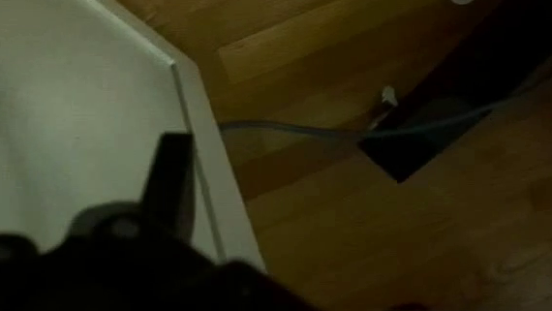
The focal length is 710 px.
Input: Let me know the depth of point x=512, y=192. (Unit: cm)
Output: 110.9 centimetres.
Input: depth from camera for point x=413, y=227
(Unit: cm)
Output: 109.6 centimetres.
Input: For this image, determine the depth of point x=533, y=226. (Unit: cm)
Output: 114.6 centimetres.
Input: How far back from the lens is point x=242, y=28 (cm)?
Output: 90.4 centimetres.
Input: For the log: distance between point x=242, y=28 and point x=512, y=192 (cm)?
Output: 50.1 centimetres.
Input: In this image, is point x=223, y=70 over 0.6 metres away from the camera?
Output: Yep.
